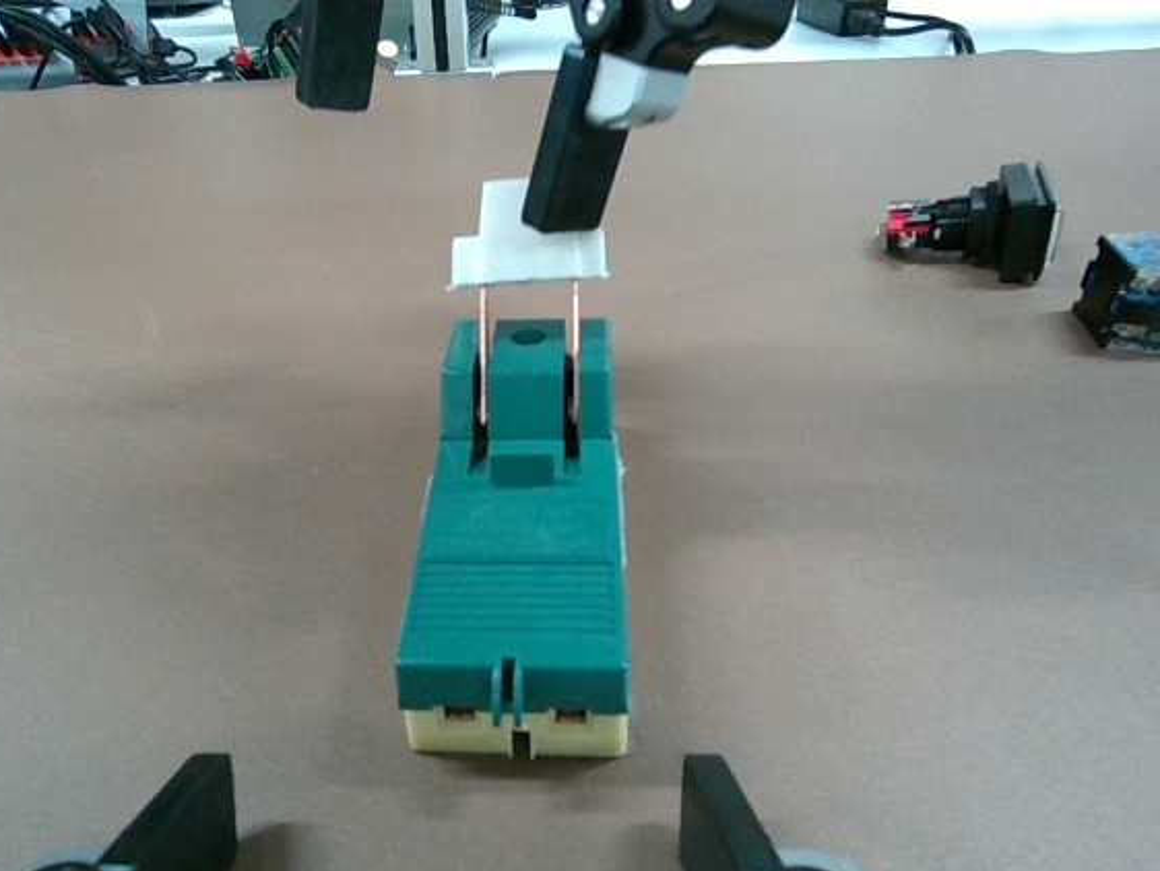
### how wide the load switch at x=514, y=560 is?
Approx. 44 mm

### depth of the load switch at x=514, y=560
Approx. 167 mm

